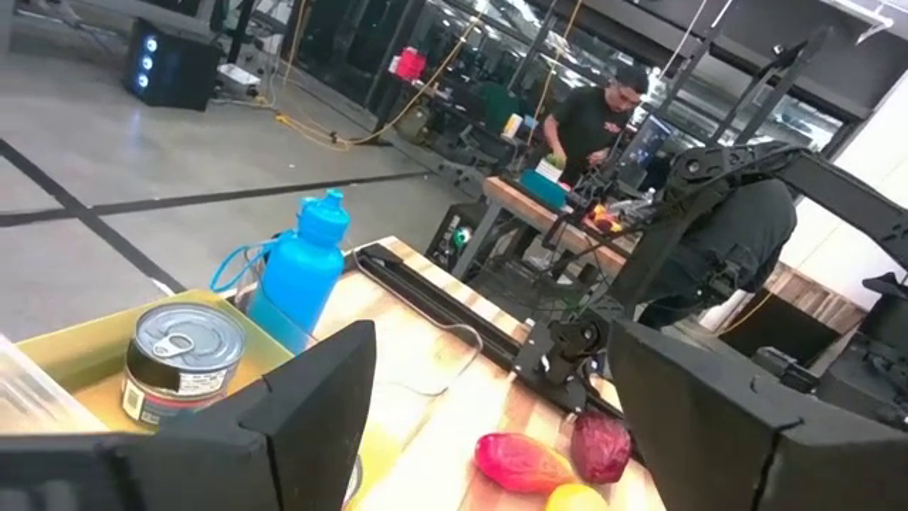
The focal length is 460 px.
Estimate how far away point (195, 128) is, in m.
3.082
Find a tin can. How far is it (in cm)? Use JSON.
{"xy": [176, 372], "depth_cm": 35.3}
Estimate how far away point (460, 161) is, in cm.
493.7
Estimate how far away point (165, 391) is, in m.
0.358
